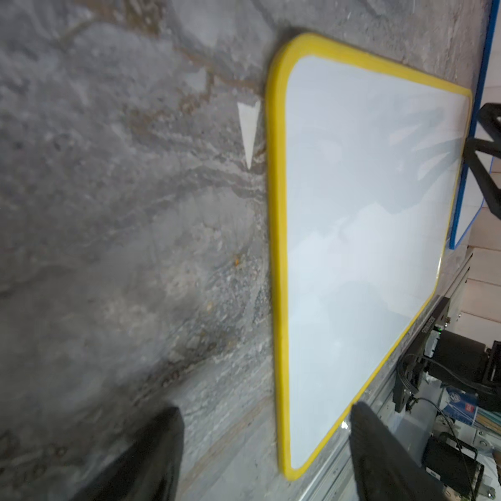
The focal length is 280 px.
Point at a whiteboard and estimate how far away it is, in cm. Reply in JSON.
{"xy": [370, 124], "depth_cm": 14.8}
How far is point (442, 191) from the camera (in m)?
0.296
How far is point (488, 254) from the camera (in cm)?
58.8
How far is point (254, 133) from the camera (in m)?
0.094
